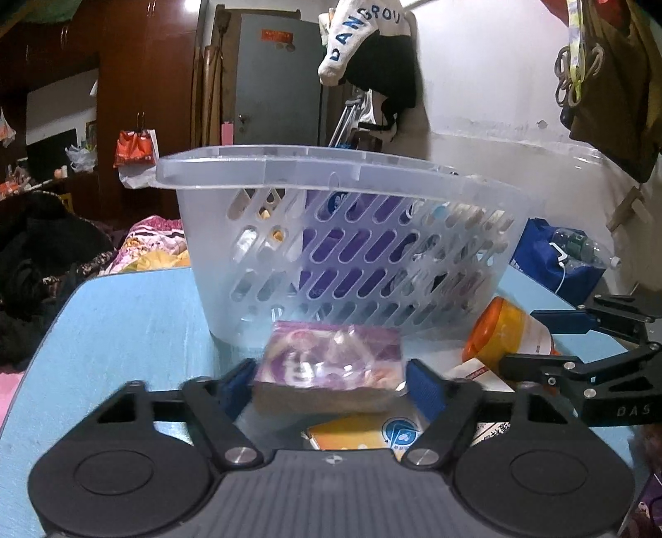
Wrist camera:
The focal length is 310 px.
The distance from the camera to point (421, 90) comes out to 1104 mm.
The range from the camera to point (96, 266) is 882 mm.
The z-distance from the camera to point (82, 257) is 844 mm.
Point (588, 248) and point (422, 80) differ in depth, and the closer of them is point (588, 248).
Measured from the camera, point (431, 74) is 1021 mm away.
Measured from the camera, point (304, 195) is 157 mm away.
